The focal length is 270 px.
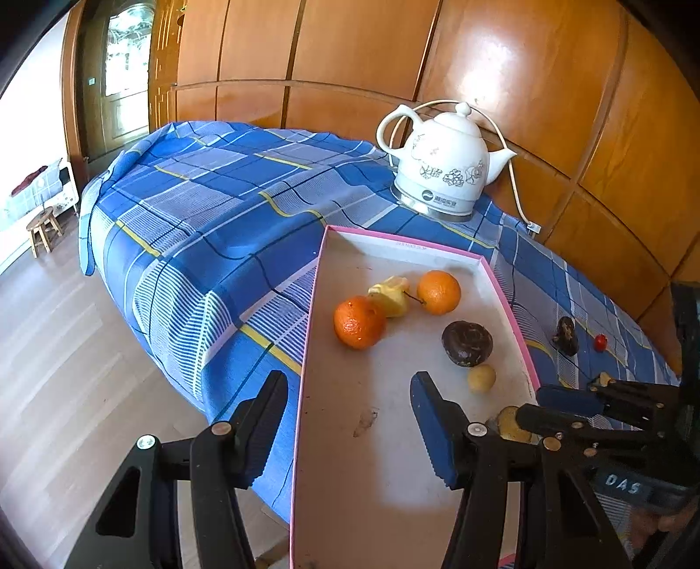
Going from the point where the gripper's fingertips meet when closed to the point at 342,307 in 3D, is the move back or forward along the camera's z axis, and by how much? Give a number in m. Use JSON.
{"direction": "forward", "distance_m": 0.060}

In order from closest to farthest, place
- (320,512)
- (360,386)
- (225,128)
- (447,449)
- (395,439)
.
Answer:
1. (447,449)
2. (320,512)
3. (395,439)
4. (360,386)
5. (225,128)

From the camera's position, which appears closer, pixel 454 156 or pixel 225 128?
pixel 454 156

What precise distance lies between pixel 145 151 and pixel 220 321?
1.995 ft

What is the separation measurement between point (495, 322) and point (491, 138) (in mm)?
436

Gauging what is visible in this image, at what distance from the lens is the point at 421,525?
122 millimetres

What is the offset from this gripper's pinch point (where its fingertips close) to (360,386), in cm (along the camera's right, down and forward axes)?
(1.0, 2.3, 5.5)

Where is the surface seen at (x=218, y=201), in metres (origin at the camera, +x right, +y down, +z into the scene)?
(-0.185, -0.149, 0.333)

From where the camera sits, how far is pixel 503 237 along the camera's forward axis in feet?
1.337

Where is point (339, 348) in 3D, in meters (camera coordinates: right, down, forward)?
(-0.006, 0.033, 0.204)

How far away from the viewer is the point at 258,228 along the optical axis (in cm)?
29.7

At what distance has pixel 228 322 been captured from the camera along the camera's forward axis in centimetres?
19.7

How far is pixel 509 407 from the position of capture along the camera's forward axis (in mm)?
164

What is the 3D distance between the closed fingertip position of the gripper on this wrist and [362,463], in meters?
0.068

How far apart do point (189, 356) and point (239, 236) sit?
0.493 ft

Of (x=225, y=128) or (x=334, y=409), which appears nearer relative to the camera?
(x=334, y=409)

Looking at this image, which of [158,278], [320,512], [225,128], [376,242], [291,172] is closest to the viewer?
[320,512]

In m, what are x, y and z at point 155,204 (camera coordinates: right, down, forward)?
(-0.289, -0.152, 0.309)

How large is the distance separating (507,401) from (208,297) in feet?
0.864

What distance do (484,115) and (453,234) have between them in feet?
0.996

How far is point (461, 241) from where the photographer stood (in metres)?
0.359

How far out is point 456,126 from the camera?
31.8cm

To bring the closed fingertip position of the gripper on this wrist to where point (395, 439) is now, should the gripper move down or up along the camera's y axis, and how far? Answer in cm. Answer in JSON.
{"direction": "down", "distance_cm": 5.5}

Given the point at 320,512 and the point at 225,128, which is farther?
the point at 225,128

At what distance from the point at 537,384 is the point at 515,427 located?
5.1 centimetres

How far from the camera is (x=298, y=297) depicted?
0.773 feet

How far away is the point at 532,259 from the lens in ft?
1.266
